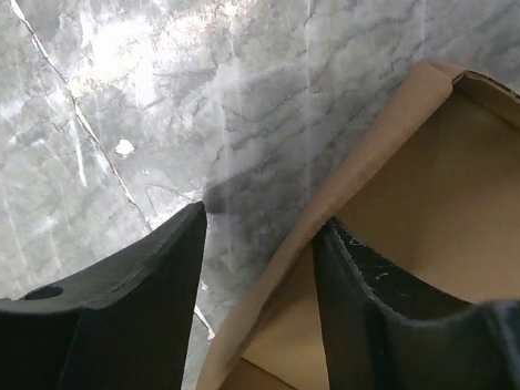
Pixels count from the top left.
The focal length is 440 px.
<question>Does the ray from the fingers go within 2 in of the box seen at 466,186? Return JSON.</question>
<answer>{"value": false}</answer>
